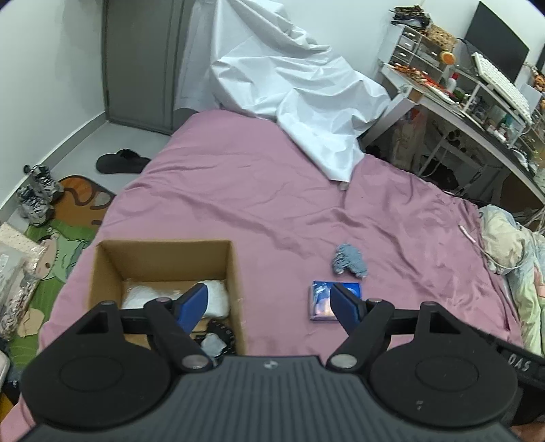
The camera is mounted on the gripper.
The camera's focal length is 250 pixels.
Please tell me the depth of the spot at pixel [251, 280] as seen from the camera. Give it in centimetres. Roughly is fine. 34 centimetres
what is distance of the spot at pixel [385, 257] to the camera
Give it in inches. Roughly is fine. 16 inches
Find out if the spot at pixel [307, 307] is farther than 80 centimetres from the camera no
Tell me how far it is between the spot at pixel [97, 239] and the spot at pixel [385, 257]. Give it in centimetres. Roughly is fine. 47 centimetres
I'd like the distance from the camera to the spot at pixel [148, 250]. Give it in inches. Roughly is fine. 10 inches
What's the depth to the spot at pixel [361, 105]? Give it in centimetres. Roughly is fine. 65 centimetres
